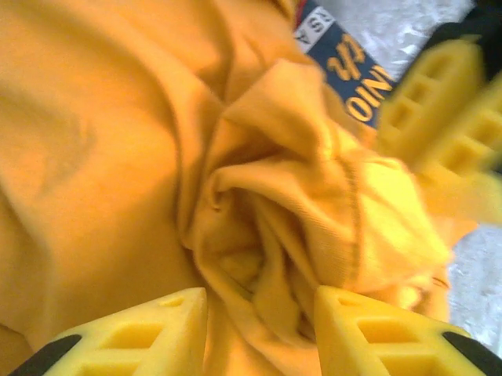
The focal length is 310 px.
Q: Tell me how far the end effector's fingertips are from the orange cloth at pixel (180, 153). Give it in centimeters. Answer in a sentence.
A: Right now, the orange cloth at pixel (180, 153) is 6 cm from the gripper tips.
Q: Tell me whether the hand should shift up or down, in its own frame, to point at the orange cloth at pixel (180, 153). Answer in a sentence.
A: To aim directly at the orange cloth at pixel (180, 153), the end effector must shift, in its own frame, up.
